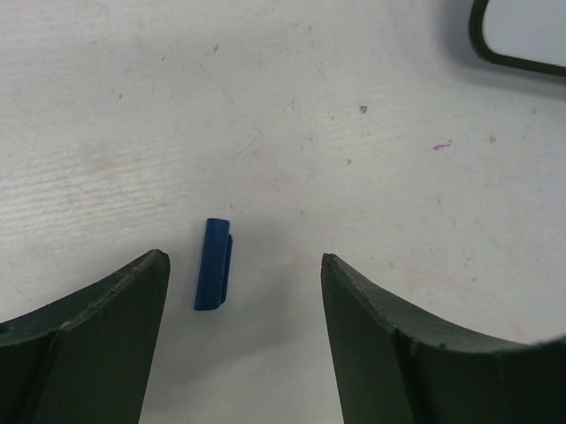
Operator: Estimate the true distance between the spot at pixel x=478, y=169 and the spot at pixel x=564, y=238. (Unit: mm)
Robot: 84
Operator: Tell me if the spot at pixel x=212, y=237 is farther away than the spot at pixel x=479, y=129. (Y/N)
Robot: N
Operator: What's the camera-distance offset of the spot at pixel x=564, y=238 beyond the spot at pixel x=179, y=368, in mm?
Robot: 96
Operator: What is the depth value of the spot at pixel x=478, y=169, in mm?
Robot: 244
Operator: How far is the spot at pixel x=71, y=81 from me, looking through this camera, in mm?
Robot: 162
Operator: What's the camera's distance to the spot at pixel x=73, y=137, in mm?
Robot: 161
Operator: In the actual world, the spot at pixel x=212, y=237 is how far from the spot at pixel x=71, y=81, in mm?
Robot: 93
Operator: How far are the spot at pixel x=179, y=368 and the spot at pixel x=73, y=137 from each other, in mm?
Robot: 115
